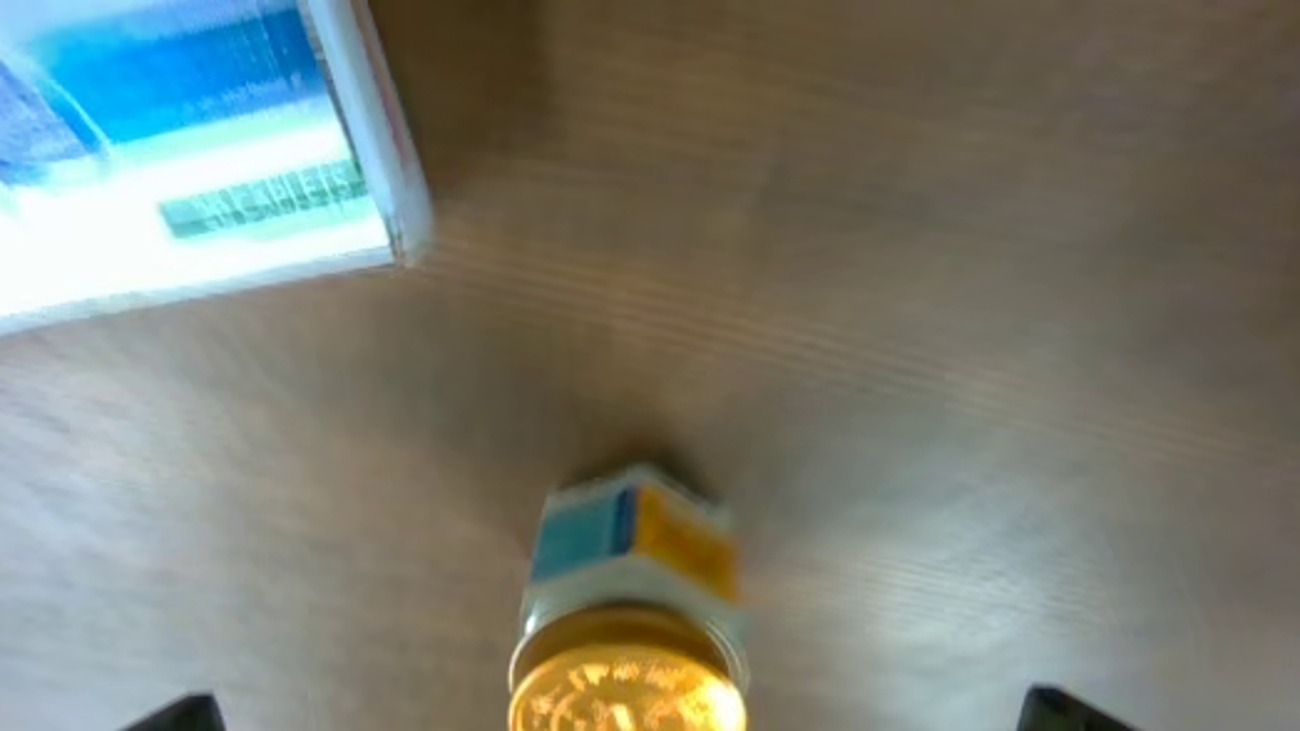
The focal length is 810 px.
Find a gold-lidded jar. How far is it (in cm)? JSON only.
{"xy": [630, 662], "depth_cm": 12.7}
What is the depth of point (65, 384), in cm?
16.5
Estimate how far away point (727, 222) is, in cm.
14.3
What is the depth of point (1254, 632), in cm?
18.6
